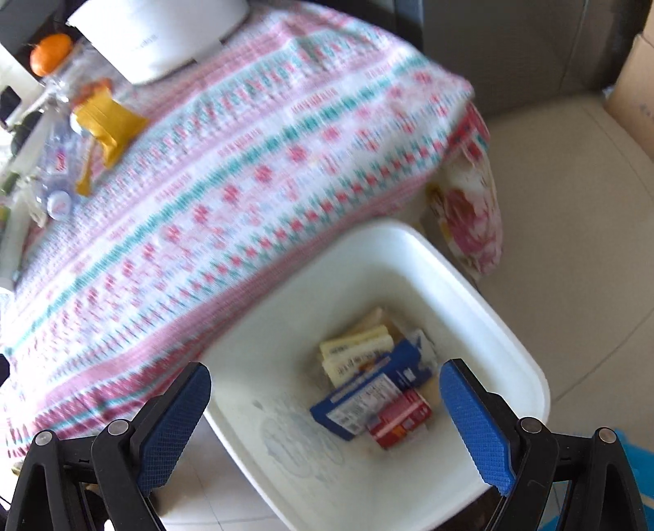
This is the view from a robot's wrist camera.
In terms of distance from the camera, does the red can at 401,419 exceed the bin at 470,320?
a. No
b. Yes
b. Yes
What is the distance between the camera and the point at 367,522?
a. 125 mm
b. 450 mm
c. 191 mm
d. 293 mm
c. 191 mm
I'd like the distance from the camera to the point at 259,54.
a. 264 mm
b. 991 mm
c. 638 mm
d. 410 mm
a. 264 mm
Say which is nearer to the lens: the point at 247,228 or the point at 144,214.
a. the point at 247,228
b. the point at 144,214
a. the point at 247,228
From where the camera sits, does the point at 288,367 lie nearer than the point at 267,261?
a. Yes
b. No
b. No
